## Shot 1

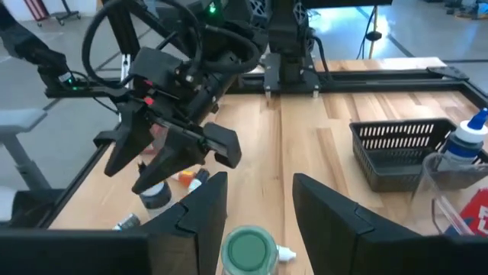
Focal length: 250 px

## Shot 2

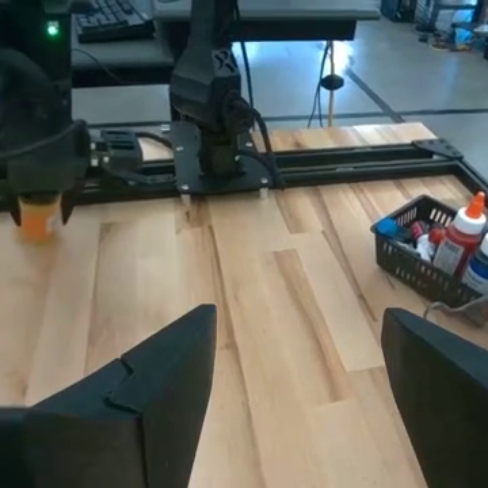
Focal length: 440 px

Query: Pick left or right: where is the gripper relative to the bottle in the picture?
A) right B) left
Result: B)
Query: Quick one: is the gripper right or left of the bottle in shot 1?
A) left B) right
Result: A)
